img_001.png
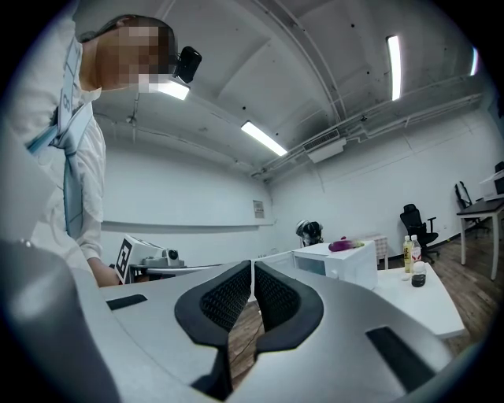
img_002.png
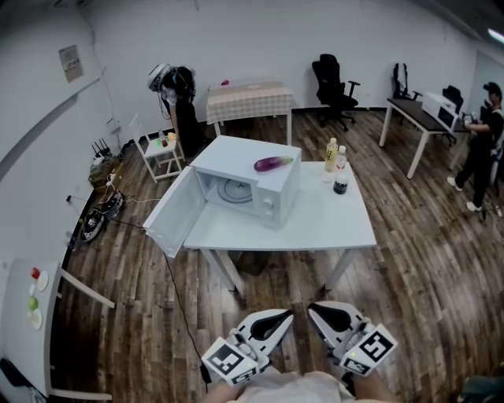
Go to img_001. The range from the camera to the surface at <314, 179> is 3.09 m.
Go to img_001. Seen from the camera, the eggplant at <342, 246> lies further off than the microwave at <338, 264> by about 0.08 m.
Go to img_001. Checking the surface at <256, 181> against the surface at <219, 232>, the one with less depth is the surface at <219, 232>.
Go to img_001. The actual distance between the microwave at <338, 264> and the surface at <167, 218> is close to 2.40 m.
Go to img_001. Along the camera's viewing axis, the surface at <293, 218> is 3.41 m out.
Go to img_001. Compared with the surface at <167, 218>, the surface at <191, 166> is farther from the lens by 0.55 m.
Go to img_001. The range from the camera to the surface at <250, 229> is 3.20 m.
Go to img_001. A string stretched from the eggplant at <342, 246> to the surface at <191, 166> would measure 2.84 m.
